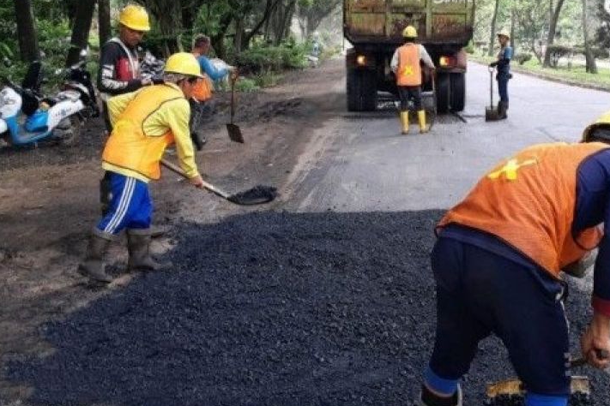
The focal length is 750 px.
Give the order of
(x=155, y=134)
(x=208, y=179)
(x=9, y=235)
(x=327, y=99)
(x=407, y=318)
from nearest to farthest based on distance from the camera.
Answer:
1. (x=407, y=318)
2. (x=155, y=134)
3. (x=9, y=235)
4. (x=208, y=179)
5. (x=327, y=99)

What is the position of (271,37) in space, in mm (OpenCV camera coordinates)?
(-1573, -7931, 36013)

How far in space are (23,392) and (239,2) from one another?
18532mm

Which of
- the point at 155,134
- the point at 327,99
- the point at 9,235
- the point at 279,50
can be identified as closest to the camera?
the point at 155,134

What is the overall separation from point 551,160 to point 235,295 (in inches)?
97.0

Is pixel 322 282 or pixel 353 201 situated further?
pixel 353 201

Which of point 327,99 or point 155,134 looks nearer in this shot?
point 155,134

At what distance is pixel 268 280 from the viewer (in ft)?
14.9

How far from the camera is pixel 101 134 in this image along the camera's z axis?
10625 mm

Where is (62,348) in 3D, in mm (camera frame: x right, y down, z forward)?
(-1174, 706, 3866)

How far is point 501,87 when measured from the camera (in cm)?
1204

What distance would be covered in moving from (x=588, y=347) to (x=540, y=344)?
0.29m

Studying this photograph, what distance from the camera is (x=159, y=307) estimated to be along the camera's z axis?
13.9 feet

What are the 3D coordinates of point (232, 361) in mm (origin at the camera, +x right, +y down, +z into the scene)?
(-326, 728, 3570)

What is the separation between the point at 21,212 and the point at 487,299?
5.25 metres

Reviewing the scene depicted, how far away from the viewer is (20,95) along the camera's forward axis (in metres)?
8.91

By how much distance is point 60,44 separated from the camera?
43.8 ft

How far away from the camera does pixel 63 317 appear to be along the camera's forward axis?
427 centimetres

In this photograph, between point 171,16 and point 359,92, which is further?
point 171,16

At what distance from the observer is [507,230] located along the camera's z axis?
2174 millimetres

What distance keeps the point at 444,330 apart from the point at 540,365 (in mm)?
358

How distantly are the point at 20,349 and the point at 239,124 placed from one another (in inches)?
331

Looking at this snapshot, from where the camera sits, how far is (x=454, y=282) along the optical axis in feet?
7.55
